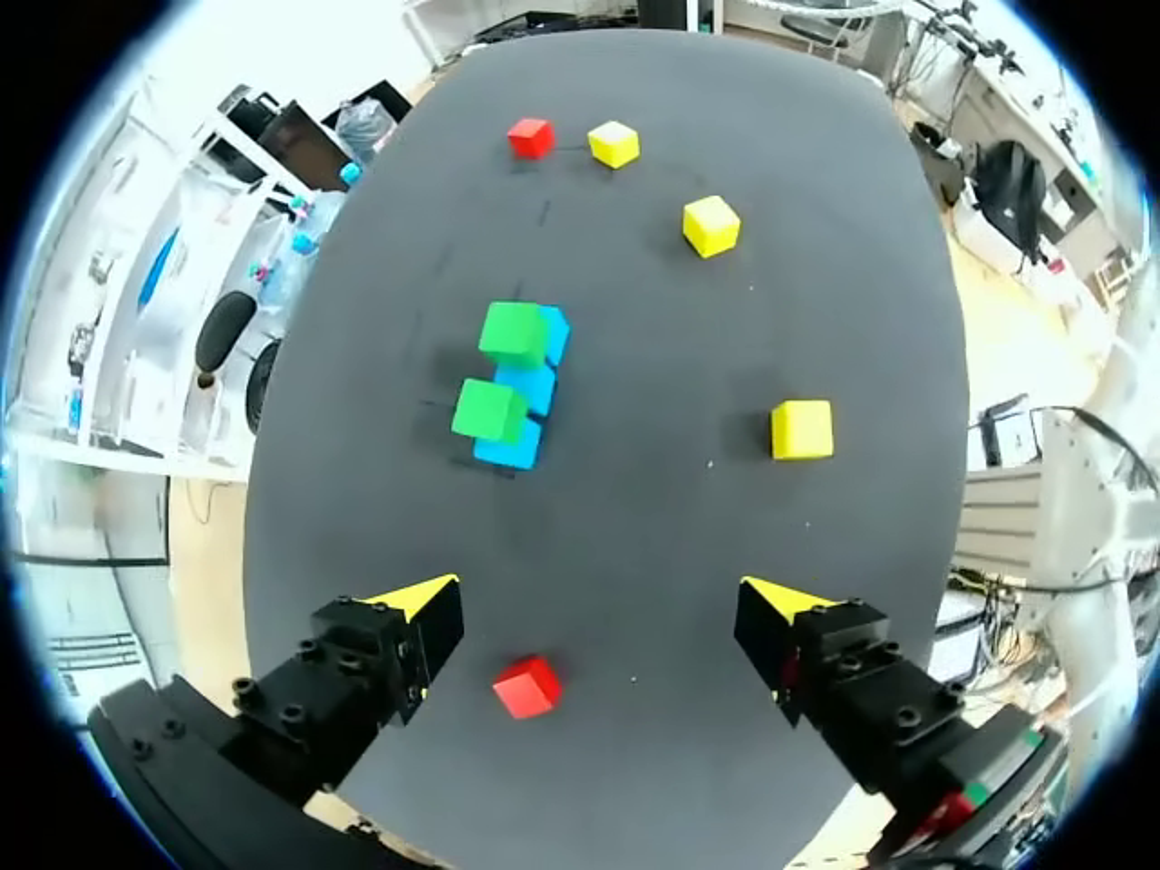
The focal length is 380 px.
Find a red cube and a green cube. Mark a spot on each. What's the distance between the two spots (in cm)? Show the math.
Red cube: at (530, 689), depth ≈ 20.0 cm
Green cube: at (490, 408), depth ≈ 19.4 cm
Difference across the image ≈ 17.3 cm
Depth difference = 20.0 - 19.4 = 0.6 cm
Straight-line distance = √(difference across the image² + depth difference²) = √(17.3² + 0.6²) = 17.3 cm
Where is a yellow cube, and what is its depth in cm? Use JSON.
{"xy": [711, 222], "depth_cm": 21.9}
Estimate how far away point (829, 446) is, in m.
0.19
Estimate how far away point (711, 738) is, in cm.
20.3
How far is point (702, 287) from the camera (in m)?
0.25
